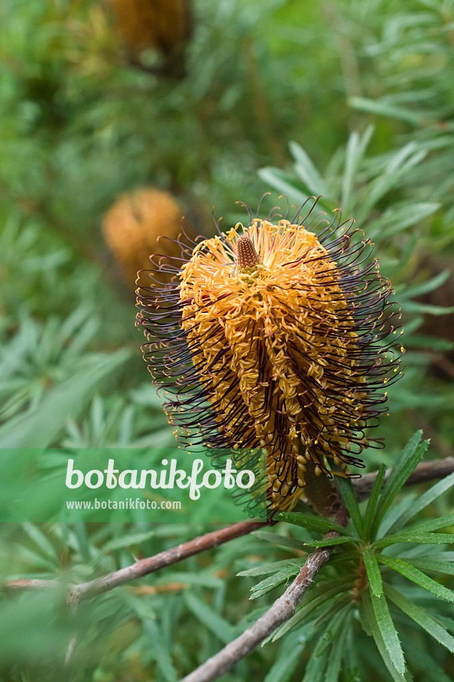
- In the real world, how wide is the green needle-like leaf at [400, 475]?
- Probably around 0.2 inches.
